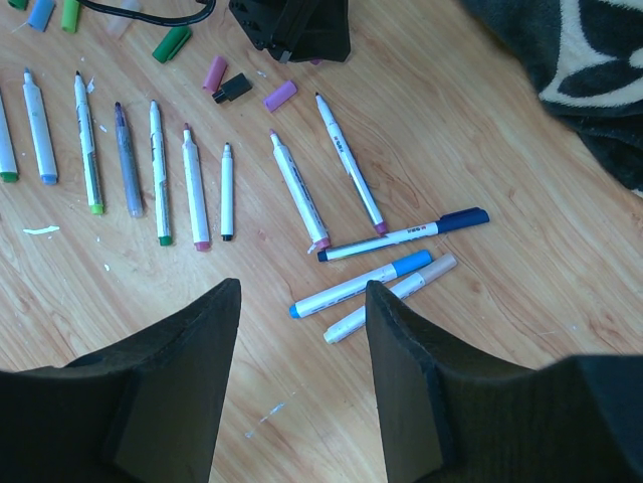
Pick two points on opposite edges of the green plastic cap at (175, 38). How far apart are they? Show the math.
Real span ≈ 3.9 cm
Edge pixels: (157, 60), (186, 26)
Apparent span = √((186 - 157)² + (60 - 26)²) = 45 px
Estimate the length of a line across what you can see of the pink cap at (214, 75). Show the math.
Real span ≈ 3.3 cm
Edge pixels: (208, 91), (222, 57)
Apparent span = √((222 - 208)² + (91 - 57)²) = 37 px
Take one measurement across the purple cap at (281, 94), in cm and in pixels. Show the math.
Real span ≈ 3.0 cm
Edge pixels: (266, 106), (294, 85)
Apparent span = √((294 - 266)² + (106 - 85)²) = 35 px
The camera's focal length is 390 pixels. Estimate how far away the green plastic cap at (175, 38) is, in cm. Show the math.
Distance = focal length × real span / apparent span = 390 × 3.9 / 45 = 33.8 cm
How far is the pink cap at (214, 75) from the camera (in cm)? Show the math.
Distance = focal length × real span / apparent span = 390 × 3.3 / 37 = 34.8 cm
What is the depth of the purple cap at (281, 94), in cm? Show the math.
Distance = focal length × real span / apparent span = 390 × 3.0 / 35 = 33.4 cm
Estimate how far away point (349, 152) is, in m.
0.328
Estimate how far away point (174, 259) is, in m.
0.339
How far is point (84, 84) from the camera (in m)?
0.356
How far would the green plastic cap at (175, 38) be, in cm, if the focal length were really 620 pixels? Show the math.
Distance = focal length × real span / apparent span = 620 × 3.9 / 45 = 53.7 cm
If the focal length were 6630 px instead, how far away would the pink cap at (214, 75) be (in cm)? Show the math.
Distance = focal length × real span / apparent span = 6630 × 3.3 / 37 = 591.3 cm
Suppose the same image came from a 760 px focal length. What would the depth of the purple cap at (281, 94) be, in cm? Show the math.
Distance = focal length × real span / apparent span = 760 × 3.0 / 35 = 65.1 cm
